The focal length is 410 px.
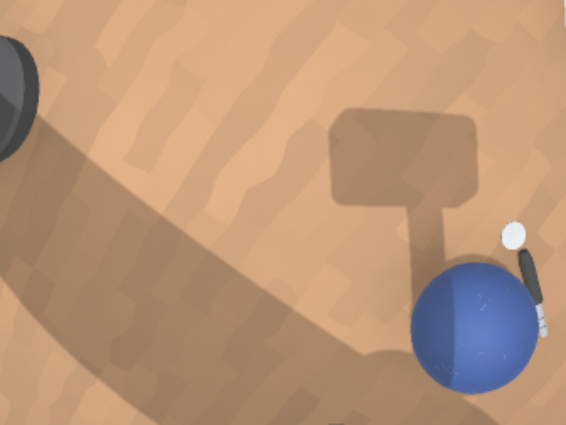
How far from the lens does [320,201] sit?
0.765 feet

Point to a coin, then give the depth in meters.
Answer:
(512, 235), 0.229 meters

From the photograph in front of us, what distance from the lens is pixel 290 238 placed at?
0.780ft

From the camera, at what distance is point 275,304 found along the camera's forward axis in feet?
0.806

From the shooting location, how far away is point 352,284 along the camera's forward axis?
0.791 ft

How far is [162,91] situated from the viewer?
22.6 centimetres

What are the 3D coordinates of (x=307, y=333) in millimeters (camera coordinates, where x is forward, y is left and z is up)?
(248, -15, -76)

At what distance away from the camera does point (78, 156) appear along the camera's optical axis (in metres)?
0.234

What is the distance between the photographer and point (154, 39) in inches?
8.67

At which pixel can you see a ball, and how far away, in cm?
[474,328], 17.2 cm

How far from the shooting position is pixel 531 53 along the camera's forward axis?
0.689 ft

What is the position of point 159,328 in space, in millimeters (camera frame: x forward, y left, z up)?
(252, 82, -74)

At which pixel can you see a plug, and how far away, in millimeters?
(533, 287), 226 millimeters
